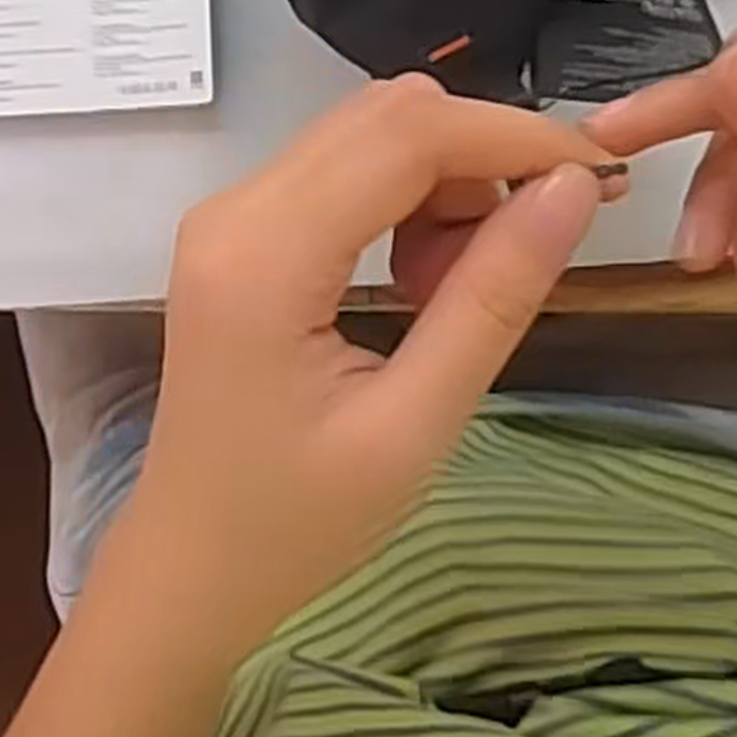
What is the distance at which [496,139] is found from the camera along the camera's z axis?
0.683ft

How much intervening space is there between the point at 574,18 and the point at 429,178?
0.133 meters

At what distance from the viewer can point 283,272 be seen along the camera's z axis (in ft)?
0.672

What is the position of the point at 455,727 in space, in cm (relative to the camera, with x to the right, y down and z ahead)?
(2.2, 9.0, 32.0)

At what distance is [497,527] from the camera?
14.61 inches

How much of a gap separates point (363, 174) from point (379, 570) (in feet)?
0.612

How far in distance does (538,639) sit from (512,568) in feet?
0.068

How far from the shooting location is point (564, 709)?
330 millimetres

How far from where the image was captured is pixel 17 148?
1.440 feet

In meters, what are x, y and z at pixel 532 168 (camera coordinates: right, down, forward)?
(0.030, -0.037, 0.211)

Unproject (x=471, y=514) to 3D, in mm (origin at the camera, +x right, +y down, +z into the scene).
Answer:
(32, 43, 374)

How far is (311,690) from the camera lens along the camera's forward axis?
0.333 meters

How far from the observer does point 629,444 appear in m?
0.451

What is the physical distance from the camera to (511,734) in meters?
0.317

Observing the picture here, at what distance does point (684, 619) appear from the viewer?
36.3cm
